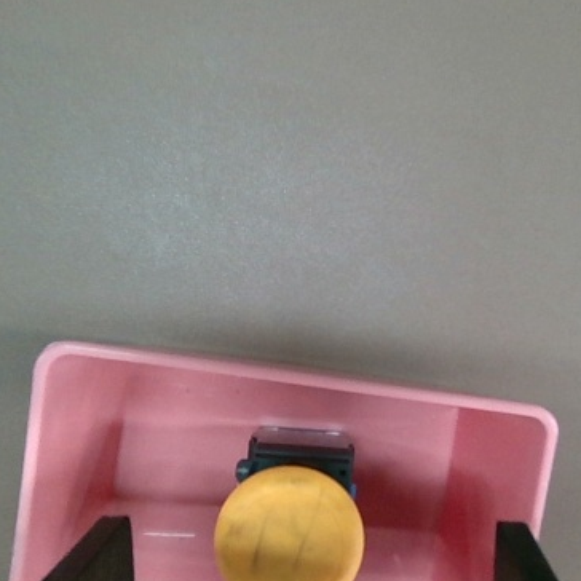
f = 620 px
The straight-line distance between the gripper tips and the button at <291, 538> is 13 millimeters.
